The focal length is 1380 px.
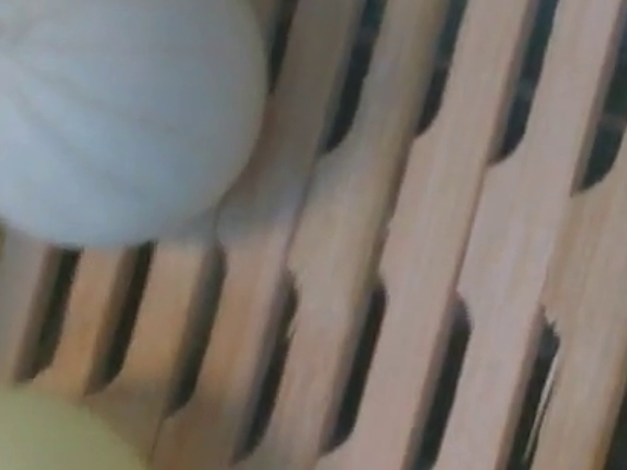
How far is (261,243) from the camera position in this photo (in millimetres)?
219

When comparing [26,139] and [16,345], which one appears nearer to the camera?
[26,139]

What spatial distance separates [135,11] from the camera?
0.195 metres

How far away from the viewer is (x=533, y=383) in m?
0.202

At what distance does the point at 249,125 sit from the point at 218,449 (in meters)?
0.051

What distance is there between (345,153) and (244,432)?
4.7 cm

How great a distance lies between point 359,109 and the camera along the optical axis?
8.50 inches

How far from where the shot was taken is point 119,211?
201mm

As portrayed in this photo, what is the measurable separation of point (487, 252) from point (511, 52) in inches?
1.19

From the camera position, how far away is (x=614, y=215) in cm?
19.7

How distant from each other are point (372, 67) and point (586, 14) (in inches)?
1.35

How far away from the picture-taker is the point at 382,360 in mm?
210

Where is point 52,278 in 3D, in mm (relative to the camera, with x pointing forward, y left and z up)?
(236, 43, -7)

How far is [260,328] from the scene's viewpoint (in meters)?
0.218

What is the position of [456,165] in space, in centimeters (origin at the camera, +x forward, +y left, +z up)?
(20.9, -2.2, 1.1)

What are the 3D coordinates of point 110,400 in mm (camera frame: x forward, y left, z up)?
(227, 33, -27)

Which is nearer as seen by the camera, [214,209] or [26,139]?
[26,139]

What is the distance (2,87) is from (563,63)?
0.262 ft

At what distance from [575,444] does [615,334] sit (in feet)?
0.055

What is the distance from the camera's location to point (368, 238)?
0.700 feet
